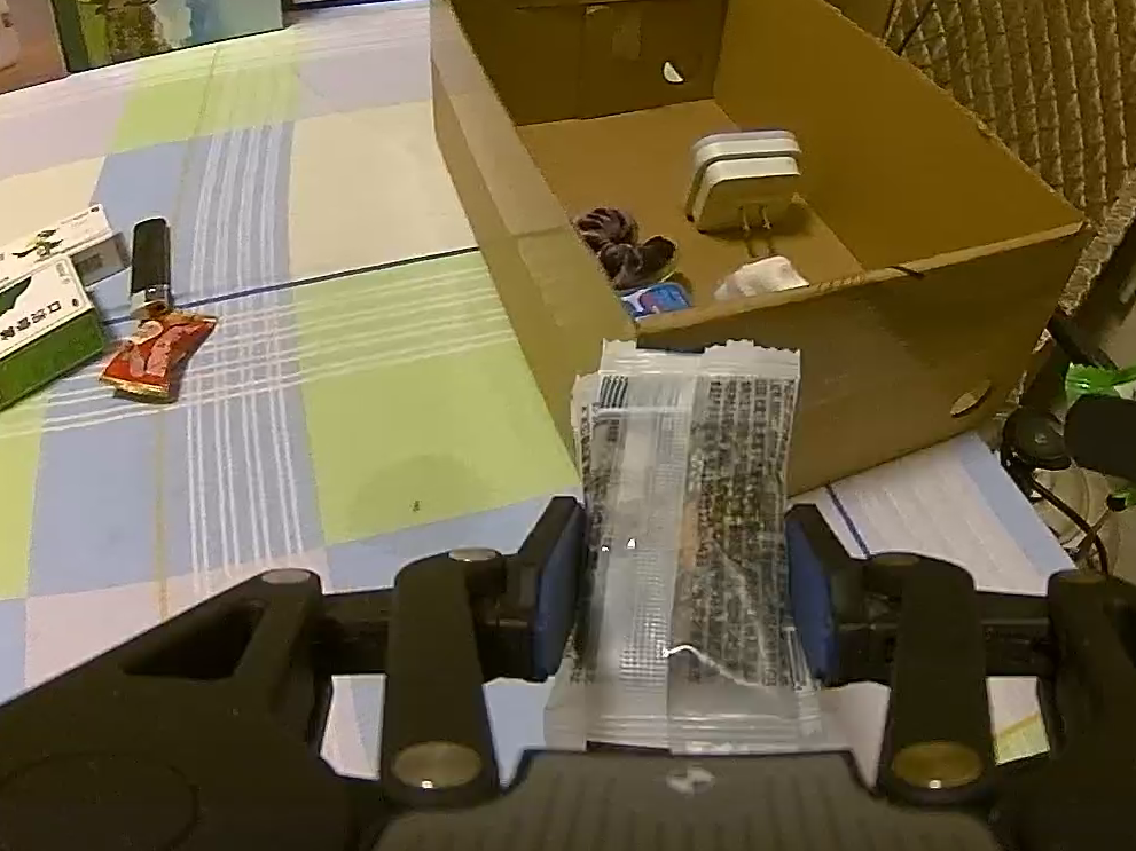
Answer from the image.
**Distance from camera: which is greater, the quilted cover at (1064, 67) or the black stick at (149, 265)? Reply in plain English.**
From the camera's viewpoint, the farther of the quilted cover at (1064, 67) and the black stick at (149, 265) is the quilted cover.

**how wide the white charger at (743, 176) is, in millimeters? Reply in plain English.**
The white charger at (743, 176) is approximately 63 millimeters in width.

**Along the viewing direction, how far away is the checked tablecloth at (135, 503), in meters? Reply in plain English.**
In camera coordinates, the checked tablecloth at (135, 503) has a depth of 0.325 meters.

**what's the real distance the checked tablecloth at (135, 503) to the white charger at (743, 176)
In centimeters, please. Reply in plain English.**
The Euclidean distance from the checked tablecloth at (135, 503) to the white charger at (743, 176) measures 35.8 centimeters.

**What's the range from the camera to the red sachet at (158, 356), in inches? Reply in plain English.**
The estimated depth of the red sachet at (158, 356) from the camera is 14.6 inches.

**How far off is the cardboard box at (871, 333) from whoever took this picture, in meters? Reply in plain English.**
The cardboard box at (871, 333) has a depth from the camera of 0.317 meters.

